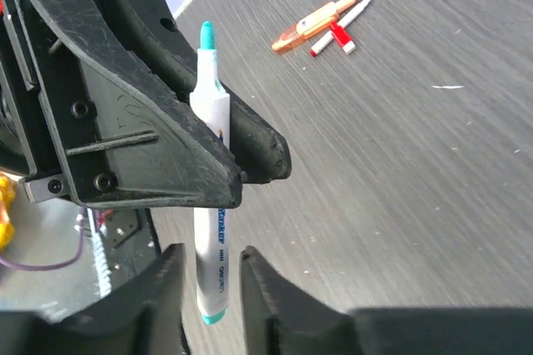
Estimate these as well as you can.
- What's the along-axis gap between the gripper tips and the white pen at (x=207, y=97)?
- 0.02 m.
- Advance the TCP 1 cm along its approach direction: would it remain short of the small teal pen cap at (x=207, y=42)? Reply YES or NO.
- YES.
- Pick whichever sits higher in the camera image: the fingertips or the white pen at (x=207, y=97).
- The white pen at (x=207, y=97).
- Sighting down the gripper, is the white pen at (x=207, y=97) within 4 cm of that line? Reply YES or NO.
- NO.
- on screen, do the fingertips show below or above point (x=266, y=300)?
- Above.
